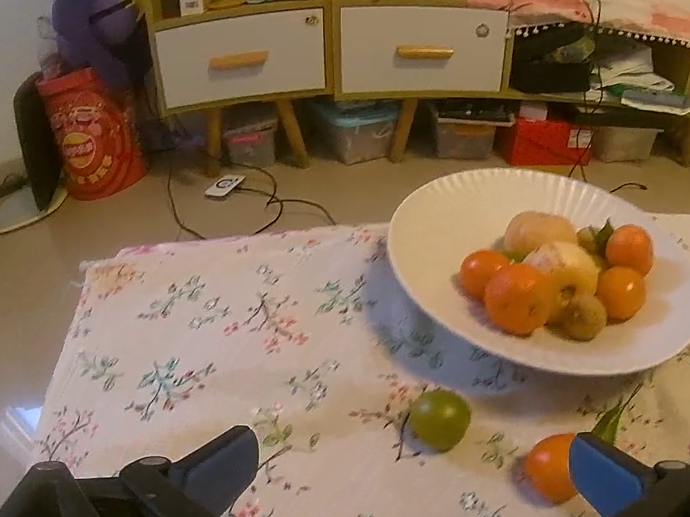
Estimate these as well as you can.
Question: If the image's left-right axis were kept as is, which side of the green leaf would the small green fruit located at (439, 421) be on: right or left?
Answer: left

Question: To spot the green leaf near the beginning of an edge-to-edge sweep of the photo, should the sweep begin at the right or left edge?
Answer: right

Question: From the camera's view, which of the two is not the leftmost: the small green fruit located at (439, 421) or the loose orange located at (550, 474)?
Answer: the loose orange

